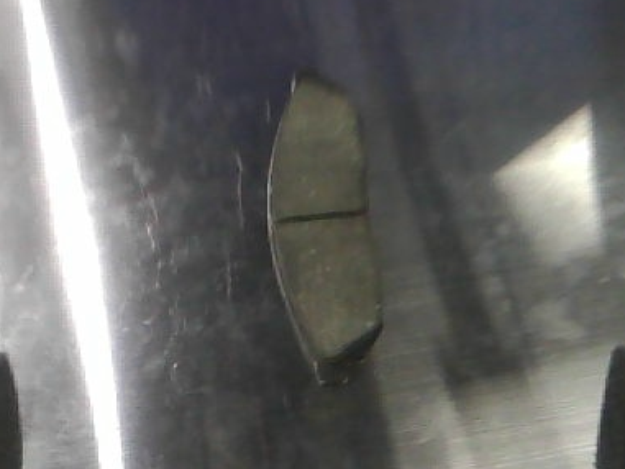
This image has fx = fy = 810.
From the viewpoint of this photo, the spot at pixel (12, 46) is 32 cm away.
The segment joining the spot at pixel (156, 222) and the spot at pixel (174, 394) has a length of 6 cm.
The picture puts the spot at pixel (174, 394) at a depth of 28 cm.
The distance between the lens and the spot at pixel (537, 286) is 29 cm.
The spot at pixel (187, 466) appears at a camera distance of 27 cm.
The estimated depth of the spot at pixel (169, 297) from the camera is 29 cm.
